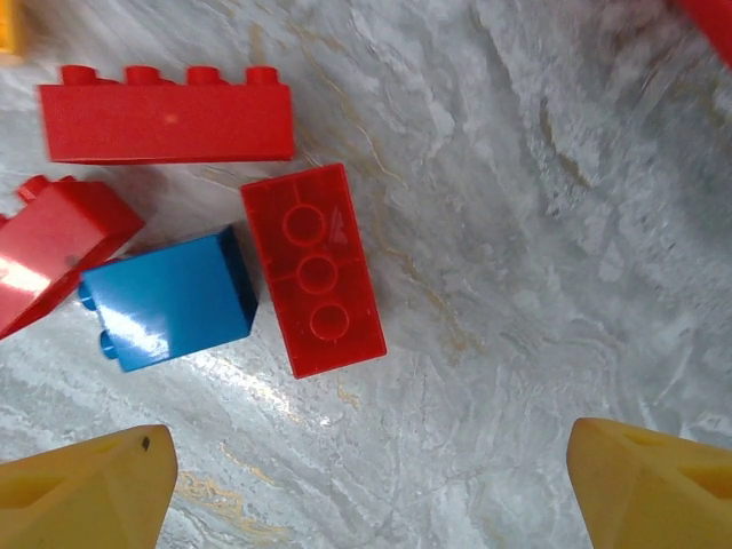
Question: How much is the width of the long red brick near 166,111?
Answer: 2.1 cm.

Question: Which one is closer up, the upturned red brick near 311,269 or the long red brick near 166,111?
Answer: The long red brick.

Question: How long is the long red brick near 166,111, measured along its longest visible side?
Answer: 6.3 cm.

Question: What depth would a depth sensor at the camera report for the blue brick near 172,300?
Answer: 12.6 cm.

